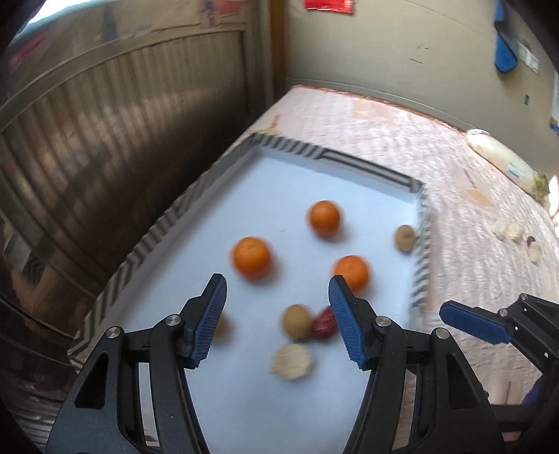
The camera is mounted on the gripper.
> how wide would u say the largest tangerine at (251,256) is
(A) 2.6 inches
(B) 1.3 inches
B
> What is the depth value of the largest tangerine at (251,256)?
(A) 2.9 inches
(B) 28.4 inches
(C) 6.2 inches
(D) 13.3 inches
C
